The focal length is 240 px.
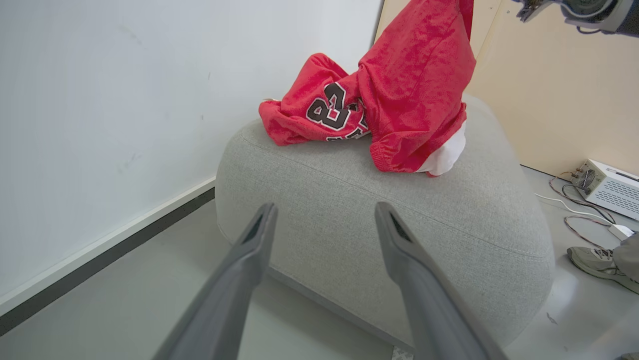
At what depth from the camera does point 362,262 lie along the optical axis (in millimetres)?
353

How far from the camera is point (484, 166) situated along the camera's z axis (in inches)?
15.50

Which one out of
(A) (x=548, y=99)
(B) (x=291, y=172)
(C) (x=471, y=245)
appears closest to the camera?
(C) (x=471, y=245)

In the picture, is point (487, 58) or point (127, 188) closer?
point (127, 188)

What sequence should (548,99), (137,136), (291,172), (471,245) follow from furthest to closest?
(548,99), (137,136), (291,172), (471,245)

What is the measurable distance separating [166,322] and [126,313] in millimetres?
81

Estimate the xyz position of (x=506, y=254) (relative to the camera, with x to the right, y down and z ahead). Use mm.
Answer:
(234, 79, 297)

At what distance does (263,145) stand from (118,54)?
29.2 centimetres

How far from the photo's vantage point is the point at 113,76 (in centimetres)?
39.6

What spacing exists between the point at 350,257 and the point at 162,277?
1.402ft

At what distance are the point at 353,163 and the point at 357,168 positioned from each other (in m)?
0.011

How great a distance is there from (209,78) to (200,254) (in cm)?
42.3

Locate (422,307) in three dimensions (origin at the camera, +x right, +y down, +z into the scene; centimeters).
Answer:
(2.6, 3.0, 6.2)

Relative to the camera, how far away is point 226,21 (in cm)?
55.2

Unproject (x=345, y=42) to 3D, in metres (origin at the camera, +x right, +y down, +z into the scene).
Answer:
(0.123, -0.715, 1.159)

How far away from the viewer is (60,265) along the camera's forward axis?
16.55 inches

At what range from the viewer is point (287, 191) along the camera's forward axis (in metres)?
0.372

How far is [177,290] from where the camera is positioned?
0.504 metres

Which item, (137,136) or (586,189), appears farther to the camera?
(586,189)

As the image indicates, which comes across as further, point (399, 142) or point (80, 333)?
point (80, 333)

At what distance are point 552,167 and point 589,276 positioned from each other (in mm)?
776

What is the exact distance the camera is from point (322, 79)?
0.404 m

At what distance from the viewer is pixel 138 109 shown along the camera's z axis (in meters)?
0.456
